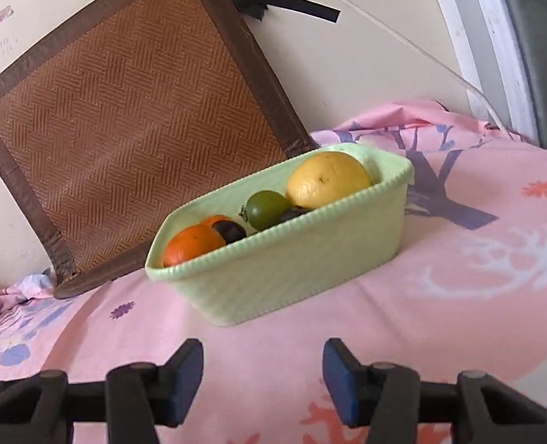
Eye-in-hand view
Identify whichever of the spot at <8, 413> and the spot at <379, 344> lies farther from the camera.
the spot at <379, 344>
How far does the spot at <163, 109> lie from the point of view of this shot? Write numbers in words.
forty-eight centimetres
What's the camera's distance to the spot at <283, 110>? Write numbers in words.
forty-nine centimetres
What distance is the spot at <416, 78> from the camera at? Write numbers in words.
fifty-one centimetres
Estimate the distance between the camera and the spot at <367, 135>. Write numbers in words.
forty-eight centimetres
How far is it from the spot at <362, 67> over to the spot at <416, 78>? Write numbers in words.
eight centimetres
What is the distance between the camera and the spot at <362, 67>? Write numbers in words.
fifty centimetres
